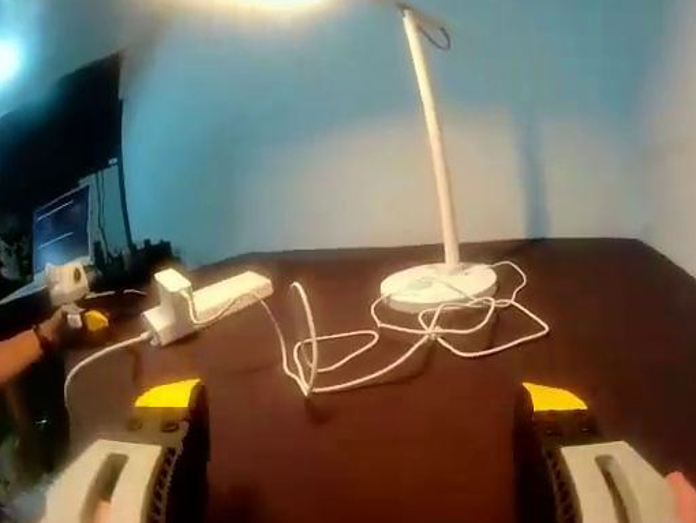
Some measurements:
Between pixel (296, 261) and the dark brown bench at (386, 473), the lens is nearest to the dark brown bench at (386, 473).
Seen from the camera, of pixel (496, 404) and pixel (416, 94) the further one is pixel (416, 94).
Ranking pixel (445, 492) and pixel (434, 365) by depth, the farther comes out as pixel (434, 365).
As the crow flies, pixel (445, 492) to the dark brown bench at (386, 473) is 3.2 centimetres.
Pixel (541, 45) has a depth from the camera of 36.1 centimetres.
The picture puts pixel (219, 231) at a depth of 109.8 centimetres.
